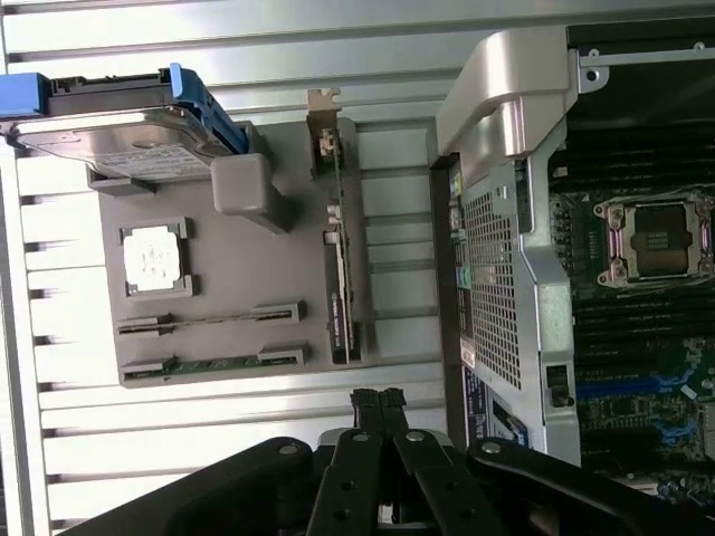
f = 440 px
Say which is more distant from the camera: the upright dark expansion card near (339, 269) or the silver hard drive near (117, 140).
the upright dark expansion card
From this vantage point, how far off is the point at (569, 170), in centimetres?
about 35.1 centimetres
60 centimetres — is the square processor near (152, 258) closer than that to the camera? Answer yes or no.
yes
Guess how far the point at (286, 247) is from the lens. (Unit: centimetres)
about 36.2 centimetres
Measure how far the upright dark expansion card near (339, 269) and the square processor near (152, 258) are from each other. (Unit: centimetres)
about 16.2 centimetres
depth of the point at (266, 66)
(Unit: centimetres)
about 37.0 centimetres
